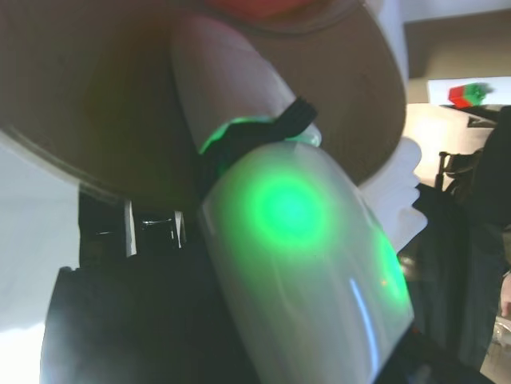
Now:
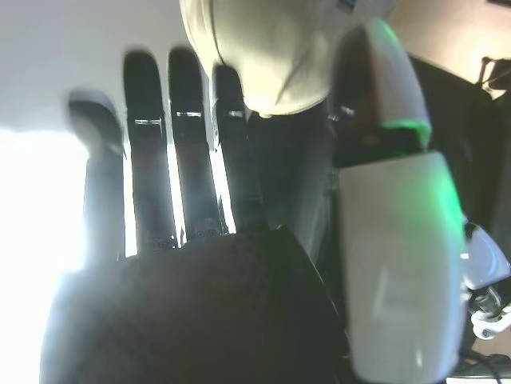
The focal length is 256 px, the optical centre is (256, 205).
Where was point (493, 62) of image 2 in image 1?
[450, 155]
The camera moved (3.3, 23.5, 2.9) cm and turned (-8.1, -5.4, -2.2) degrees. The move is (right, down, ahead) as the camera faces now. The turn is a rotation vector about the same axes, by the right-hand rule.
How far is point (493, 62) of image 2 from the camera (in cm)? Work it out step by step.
Match in image 1: (450, 155)
Lens distortion: too large to triangulate
Depth by eye ≈ 90.1 cm
